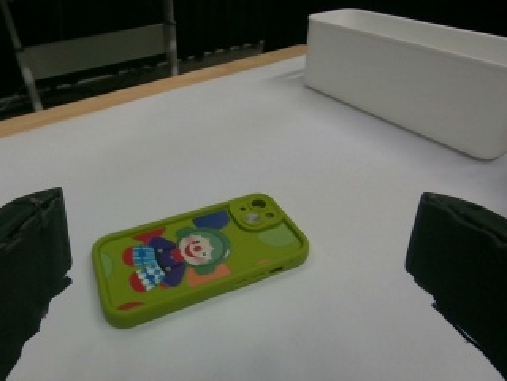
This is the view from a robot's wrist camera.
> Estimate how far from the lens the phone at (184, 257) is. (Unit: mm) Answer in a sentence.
The range from the camera to the phone at (184, 257) is 243mm.
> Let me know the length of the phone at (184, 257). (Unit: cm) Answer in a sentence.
In real life, the phone at (184, 257) is about 14.9cm long.
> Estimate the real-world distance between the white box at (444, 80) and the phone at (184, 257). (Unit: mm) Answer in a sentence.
The phone at (184, 257) lies at a distance from the white box at (444, 80) of about 319mm.
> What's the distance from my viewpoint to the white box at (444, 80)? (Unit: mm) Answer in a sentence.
The z-distance from the camera to the white box at (444, 80) is 345mm.
